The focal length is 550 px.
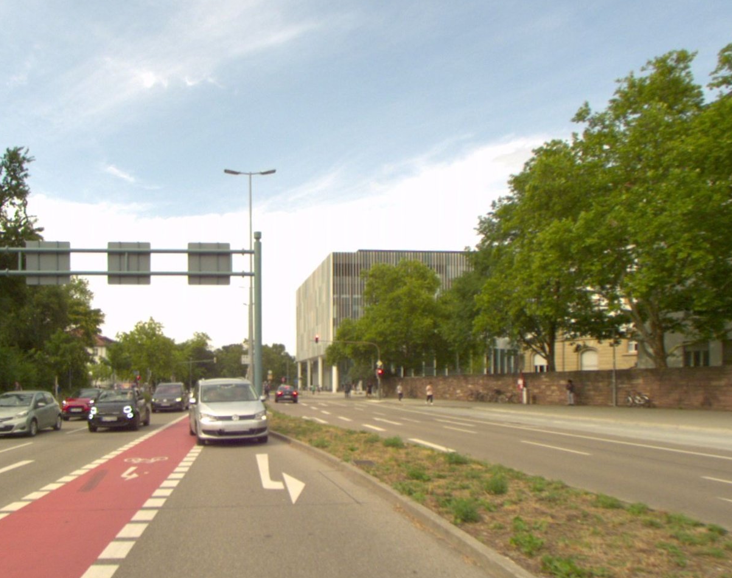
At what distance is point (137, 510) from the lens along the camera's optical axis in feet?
21.4

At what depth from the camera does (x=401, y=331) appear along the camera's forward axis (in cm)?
6190

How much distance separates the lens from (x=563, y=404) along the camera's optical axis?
128 feet

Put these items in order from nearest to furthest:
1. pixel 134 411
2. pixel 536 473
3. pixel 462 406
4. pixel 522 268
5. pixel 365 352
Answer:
pixel 536 473 < pixel 134 411 < pixel 522 268 < pixel 462 406 < pixel 365 352

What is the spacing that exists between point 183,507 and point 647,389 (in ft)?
106

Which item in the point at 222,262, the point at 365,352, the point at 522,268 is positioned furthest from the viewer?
the point at 365,352

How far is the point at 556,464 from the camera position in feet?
39.1

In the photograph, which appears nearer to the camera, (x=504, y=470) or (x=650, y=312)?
(x=504, y=470)

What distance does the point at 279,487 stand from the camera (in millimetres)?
8355

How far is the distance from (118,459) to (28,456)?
263 cm

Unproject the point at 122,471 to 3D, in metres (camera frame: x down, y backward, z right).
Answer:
(3.45, -9.59, -4.70)

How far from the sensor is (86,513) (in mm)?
6342

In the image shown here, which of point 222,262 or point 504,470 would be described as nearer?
point 504,470

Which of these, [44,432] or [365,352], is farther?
[365,352]

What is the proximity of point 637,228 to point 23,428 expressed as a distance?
82.3ft

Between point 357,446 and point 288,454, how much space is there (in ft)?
5.72

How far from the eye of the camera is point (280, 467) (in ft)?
33.9

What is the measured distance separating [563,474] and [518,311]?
31.7 meters

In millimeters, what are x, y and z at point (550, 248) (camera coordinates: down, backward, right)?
(-1623, -29216, 8083)

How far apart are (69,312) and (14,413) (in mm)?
32781

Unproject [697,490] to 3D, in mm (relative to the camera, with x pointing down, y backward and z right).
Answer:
(3218, -9548, 4986)

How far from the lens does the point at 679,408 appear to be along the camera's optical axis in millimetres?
32264

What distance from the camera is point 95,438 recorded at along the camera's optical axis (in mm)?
15653
